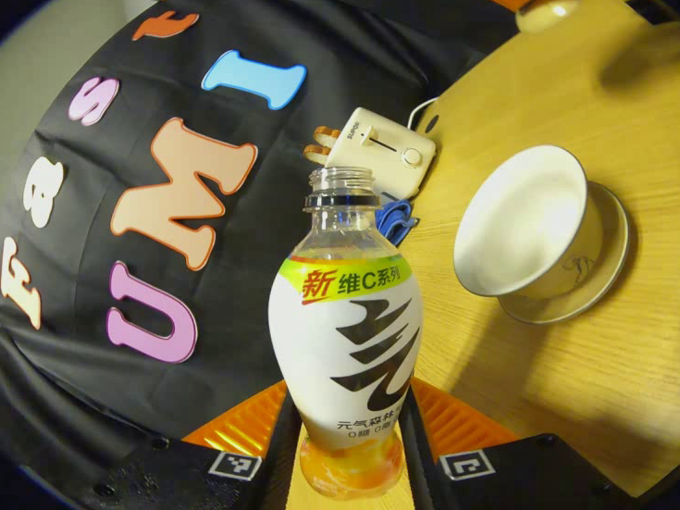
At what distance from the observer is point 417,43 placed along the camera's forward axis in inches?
24.50

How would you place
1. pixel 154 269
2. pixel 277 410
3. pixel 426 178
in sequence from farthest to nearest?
pixel 154 269 → pixel 426 178 → pixel 277 410

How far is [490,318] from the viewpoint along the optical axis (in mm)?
172

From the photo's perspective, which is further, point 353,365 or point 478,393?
point 478,393

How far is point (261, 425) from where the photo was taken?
0.294 feet

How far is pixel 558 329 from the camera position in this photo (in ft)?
0.375

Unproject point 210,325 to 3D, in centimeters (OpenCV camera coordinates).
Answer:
(-32.7, 20.0, 67.8)

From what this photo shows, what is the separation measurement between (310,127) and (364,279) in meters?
0.751

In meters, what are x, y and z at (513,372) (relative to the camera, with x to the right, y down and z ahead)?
(0.093, 0.072, 0.128)

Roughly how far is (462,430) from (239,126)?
0.836m

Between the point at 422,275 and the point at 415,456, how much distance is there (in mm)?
259

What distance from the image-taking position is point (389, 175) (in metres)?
0.437

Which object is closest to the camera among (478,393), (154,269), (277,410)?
(277,410)

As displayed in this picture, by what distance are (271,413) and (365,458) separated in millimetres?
47

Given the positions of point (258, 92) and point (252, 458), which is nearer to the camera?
point (252, 458)

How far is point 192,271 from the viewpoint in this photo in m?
0.669

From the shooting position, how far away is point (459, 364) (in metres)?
0.177

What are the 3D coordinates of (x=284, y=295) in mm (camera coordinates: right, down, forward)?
(-17, 14, 90)

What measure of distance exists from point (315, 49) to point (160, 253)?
2.447 ft

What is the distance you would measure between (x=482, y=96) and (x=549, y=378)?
505mm

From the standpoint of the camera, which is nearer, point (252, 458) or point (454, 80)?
point (252, 458)

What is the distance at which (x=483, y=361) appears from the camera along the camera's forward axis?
0.514 feet

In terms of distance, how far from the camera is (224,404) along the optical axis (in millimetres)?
670
